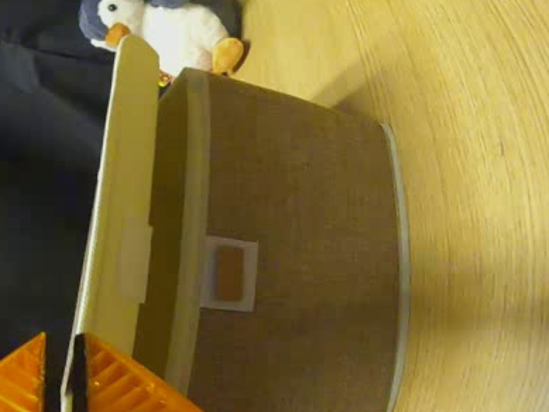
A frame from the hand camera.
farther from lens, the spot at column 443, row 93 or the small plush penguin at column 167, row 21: The small plush penguin at column 167, row 21.
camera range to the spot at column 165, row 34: 517mm.
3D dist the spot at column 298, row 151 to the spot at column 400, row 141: 122mm.
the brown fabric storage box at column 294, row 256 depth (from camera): 233mm.
